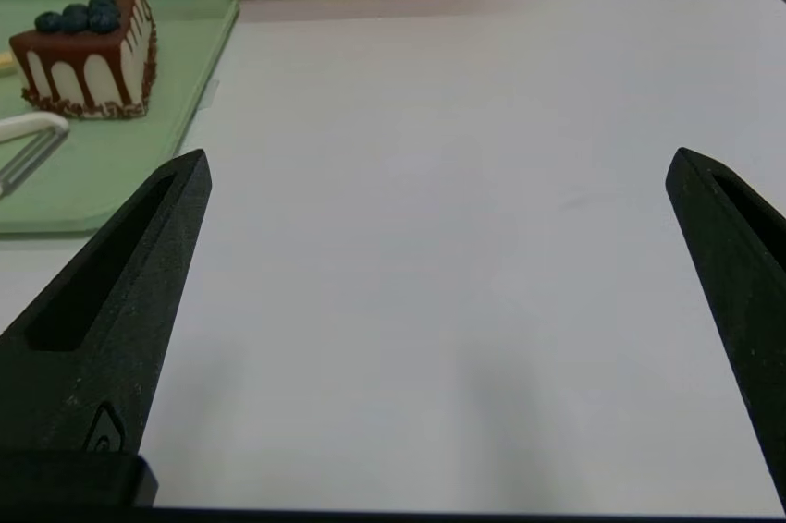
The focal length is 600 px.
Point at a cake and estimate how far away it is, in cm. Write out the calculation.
Pixel: (86, 53)
Endpoints: (23, 74), (156, 47)
Apparent size = sqrt((156 - 23)**2 + (74 - 47)**2) = 136 px
Physical size ~ 7.3 cm
Distance from the camera = focal length * physical size / apparent size = 600 * 7.3 / 136 = 32.2 cm
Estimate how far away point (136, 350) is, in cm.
8.4
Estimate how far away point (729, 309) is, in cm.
9.6
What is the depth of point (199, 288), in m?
0.244
